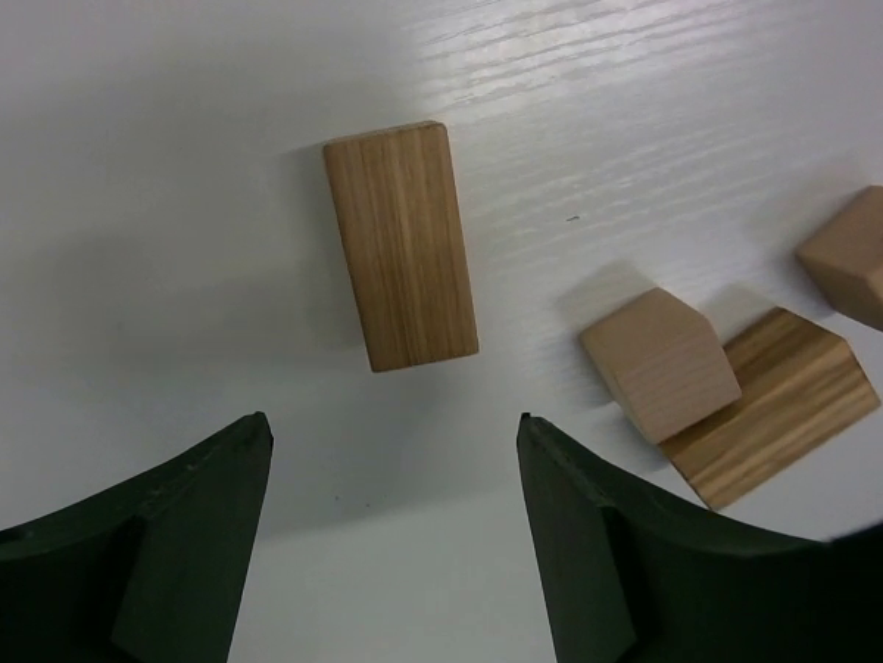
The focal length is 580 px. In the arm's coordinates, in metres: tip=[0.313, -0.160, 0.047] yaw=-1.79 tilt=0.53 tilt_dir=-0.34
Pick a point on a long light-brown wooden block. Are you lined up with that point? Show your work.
Long light-brown wooden block: pixel (805, 386)
Going straight down, the gripper lands at: (387, 366)
Offset right in the image ≈ 0.126 m
Offset up in the image ≈ -0.002 m
Image right, in the arm's axes = (cos(yaw), sin(yaw)) = (cos(-1.79), sin(-1.79)) = (-0.217, -0.976)
Image up, in the arm's axes = (-sin(yaw), cos(yaw)) = (0.976, -0.217)
Move = offset right * image right + offset up * image up = 0.126 * (-0.217, -0.976) + (-0.002) * (0.976, -0.217) = (-0.029, -0.123) m
New position = tip + move = (0.313, -0.160) + (-0.029, -0.123) = (0.284, -0.283) m
Length of the move = sqrt((-0.029)^2 + (-0.123)^2) = 0.126 m
Lined up (within 0.02 m)? 0.126 >= 0.02, so no
